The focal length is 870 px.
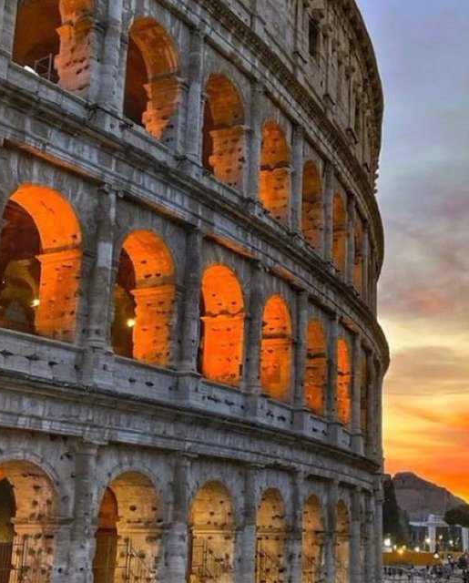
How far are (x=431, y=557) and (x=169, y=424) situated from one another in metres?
58.9

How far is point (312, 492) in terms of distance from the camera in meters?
26.5

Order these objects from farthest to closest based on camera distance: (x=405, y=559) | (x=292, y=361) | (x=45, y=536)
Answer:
(x=405, y=559) > (x=292, y=361) > (x=45, y=536)

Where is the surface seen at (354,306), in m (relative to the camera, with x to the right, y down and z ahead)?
(4.42, 0.55, 31.86)

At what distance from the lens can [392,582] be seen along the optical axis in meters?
41.4

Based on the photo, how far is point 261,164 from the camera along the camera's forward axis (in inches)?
1076

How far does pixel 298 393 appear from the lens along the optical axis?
2592cm

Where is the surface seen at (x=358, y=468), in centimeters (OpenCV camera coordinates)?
(438, 626, 3057)

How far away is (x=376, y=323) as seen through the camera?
1470 inches

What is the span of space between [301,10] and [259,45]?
5249 millimetres

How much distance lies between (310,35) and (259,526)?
1715 cm

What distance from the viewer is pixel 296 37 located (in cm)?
2877

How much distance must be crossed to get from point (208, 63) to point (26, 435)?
11.4 m

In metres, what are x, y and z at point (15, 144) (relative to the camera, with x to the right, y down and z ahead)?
(-4.16, -2.82, 17.21)

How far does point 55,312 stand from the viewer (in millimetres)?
18393

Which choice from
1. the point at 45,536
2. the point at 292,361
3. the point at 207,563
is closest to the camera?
the point at 45,536

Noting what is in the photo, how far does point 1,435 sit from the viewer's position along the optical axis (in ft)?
52.9

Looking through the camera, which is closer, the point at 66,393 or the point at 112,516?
the point at 66,393

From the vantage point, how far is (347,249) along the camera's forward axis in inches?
1273

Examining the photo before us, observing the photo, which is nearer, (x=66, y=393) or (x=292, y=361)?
(x=66, y=393)

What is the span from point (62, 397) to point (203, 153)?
44.0 ft

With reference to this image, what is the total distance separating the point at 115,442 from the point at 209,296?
6691 mm

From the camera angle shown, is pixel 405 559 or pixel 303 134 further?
pixel 405 559
